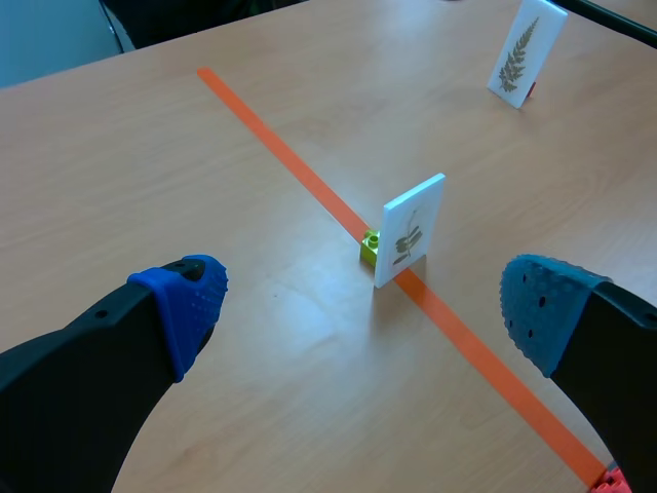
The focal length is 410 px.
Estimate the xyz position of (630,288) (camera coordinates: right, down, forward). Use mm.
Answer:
(263, 29, 351)

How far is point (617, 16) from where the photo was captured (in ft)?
2.08

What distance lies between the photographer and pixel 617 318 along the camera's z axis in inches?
3.14

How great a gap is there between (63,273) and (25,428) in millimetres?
335

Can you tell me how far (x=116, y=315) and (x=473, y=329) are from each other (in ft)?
0.95

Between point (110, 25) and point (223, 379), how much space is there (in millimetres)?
949

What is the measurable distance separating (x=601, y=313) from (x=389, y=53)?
55.4cm

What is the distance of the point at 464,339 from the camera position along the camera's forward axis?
31.6 centimetres

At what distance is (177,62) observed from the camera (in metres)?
0.53

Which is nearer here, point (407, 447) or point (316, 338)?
point (407, 447)

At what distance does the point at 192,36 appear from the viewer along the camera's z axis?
0.57m

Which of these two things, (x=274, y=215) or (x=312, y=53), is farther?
(x=312, y=53)

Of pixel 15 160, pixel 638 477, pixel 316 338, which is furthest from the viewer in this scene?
pixel 15 160

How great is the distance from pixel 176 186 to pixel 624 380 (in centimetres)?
39.7

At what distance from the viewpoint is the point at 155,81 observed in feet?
1.65

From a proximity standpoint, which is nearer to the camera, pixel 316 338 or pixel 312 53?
pixel 316 338

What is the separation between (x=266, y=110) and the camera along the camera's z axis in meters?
0.47

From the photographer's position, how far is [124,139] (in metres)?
0.44

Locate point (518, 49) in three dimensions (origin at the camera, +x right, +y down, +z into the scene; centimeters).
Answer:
(22.2, -24.4, 47.5)

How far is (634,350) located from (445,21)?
2.178ft

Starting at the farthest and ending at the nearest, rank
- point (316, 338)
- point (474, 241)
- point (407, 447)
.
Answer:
point (474, 241) > point (316, 338) > point (407, 447)

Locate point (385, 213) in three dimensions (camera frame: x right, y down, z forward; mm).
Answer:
(37, -29, 281)

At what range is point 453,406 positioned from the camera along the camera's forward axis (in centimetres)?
28.7
